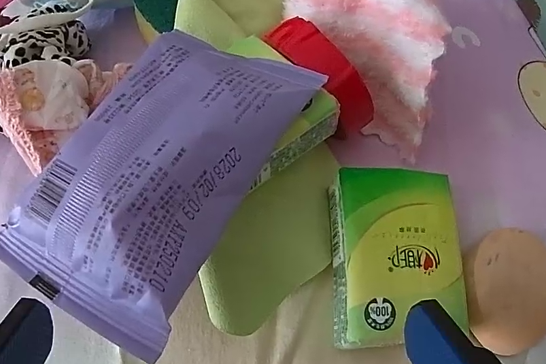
[request] If this image were rotated 180 degrees, on which side of the round tan sponge would the green tissue pack located at <395, 254> be, right or left?
[reply] right
[request] To tow the purple wipes pack located at <154, 186> farther from the round tan sponge, which way should the robot drag it, right or left?
[reply] left
[request] In a Ken Burns effect going from the purple wipes pack located at <154, 186> to the green tissue pack located at <395, 254>, does the view drift right or left?
[reply] right
